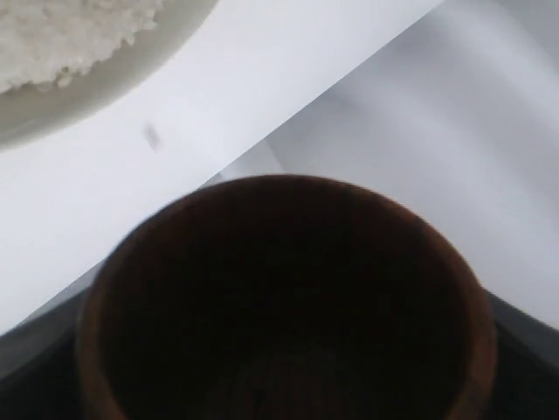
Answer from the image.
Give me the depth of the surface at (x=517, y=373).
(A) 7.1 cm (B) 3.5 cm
A
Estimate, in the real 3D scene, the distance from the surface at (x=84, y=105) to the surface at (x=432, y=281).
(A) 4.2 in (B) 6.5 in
A
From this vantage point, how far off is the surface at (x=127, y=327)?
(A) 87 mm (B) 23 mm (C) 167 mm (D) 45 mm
A
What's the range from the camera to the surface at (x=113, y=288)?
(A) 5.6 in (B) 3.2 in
B
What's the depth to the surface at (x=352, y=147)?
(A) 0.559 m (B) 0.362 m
A
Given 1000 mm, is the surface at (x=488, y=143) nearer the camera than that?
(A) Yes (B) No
A
